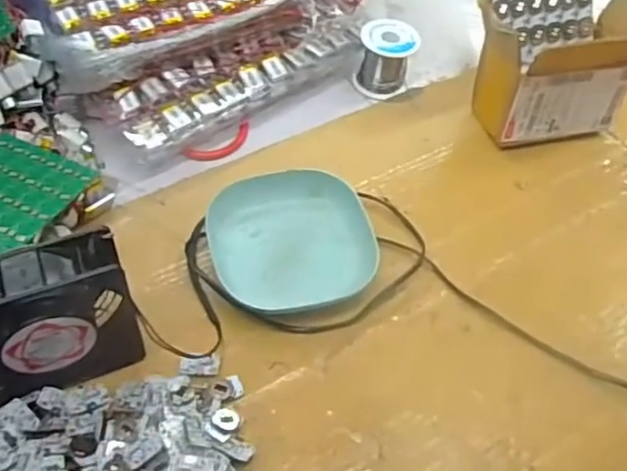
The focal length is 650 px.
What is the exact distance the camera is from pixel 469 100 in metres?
0.718

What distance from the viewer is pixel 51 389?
46.6cm

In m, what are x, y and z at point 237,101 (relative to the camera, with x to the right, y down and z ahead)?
(-0.077, -0.134, 0.636)

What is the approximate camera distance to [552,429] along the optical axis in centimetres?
48.5

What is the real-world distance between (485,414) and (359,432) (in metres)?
0.093

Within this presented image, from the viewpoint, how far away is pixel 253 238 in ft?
1.883

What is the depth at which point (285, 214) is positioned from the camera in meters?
0.590

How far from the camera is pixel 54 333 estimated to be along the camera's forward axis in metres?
0.425

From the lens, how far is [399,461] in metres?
0.460

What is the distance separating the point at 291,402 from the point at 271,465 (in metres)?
0.050

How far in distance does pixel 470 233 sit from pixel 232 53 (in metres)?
0.307

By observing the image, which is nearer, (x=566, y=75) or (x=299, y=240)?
(x=299, y=240)

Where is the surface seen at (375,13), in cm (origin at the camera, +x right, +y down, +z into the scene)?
(7.4, -26.6, 76.6)

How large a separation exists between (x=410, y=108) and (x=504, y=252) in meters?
0.199

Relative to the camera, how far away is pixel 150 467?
1.389 ft

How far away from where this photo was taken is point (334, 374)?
0.503m

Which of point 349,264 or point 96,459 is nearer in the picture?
point 96,459

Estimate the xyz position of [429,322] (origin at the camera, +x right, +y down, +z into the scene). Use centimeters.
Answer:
(9.3, 7.1, 53.7)

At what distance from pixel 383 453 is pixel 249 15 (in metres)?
0.428

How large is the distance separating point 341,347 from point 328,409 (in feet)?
0.181

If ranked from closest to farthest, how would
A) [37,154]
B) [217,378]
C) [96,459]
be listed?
[96,459], [217,378], [37,154]

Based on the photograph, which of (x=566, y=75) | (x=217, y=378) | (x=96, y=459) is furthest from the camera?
(x=566, y=75)

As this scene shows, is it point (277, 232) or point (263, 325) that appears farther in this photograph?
point (277, 232)
